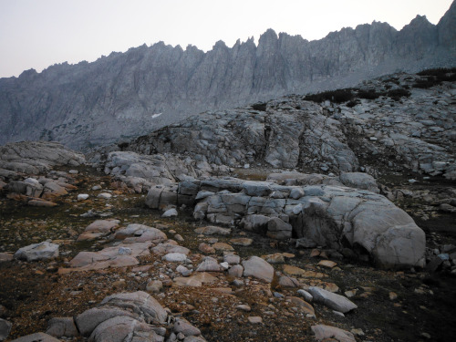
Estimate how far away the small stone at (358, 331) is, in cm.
416.8
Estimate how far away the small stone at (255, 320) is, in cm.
399.8
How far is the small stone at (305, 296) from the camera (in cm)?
498.8
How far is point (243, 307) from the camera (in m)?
4.281
